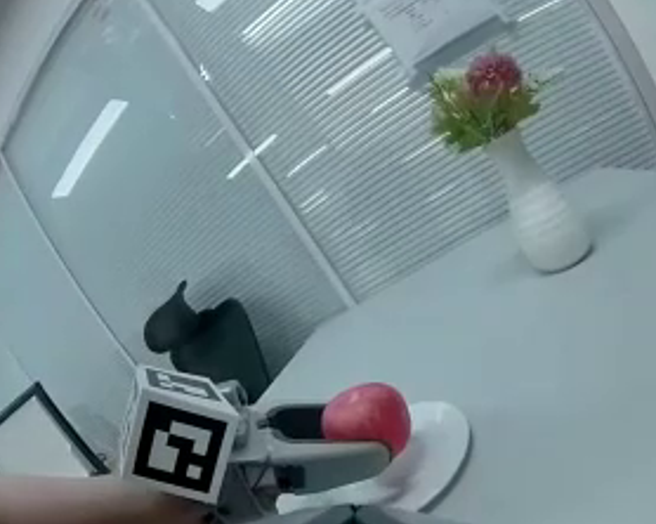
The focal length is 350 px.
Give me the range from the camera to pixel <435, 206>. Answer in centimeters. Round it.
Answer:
About 105 centimeters.
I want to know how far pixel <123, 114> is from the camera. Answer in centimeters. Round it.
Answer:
Pixel <123, 114> sits about 131 centimeters away.
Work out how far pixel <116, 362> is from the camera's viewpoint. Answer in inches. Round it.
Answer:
Maybe 65 inches.
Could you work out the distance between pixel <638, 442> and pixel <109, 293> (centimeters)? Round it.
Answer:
Somewhere around 184 centimeters.
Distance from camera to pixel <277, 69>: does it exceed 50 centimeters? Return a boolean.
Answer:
true
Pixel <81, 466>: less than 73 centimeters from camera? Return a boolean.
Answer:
false
